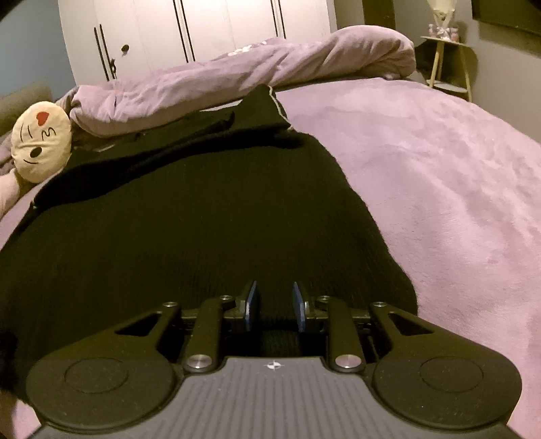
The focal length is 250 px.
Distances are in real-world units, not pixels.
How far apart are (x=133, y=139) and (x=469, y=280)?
0.644m

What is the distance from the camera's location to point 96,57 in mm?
1493

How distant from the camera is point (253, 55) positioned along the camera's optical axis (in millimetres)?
590

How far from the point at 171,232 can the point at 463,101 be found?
2.130 ft

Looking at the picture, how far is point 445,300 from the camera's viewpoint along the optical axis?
123 mm

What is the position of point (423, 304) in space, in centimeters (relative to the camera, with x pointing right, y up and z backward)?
(8.8, -4.5, -12.5)

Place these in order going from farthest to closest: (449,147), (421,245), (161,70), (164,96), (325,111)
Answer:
(161,70)
(164,96)
(325,111)
(449,147)
(421,245)

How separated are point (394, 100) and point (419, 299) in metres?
0.458

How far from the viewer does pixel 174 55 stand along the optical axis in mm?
1681

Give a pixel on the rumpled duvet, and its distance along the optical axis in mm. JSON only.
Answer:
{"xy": [256, 70], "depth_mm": 583}

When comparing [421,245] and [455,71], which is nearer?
[421,245]

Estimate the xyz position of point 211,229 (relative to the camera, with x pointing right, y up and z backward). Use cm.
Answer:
(-4.9, 0.0, -19.4)

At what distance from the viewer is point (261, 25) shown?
1.596 metres

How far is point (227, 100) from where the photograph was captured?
1.996 feet

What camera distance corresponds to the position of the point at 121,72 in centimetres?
166.7

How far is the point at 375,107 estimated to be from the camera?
1.314 ft

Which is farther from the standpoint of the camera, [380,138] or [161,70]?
[161,70]

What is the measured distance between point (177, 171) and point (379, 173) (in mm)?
233

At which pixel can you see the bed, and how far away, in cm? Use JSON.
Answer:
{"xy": [439, 188], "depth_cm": 19.2}
